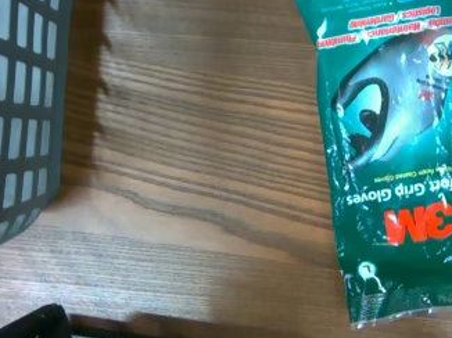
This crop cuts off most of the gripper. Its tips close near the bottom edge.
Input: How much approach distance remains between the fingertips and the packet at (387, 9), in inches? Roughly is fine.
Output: 11 inches
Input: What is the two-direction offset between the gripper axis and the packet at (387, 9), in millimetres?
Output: Right: 73 millimetres and up: 32 millimetres
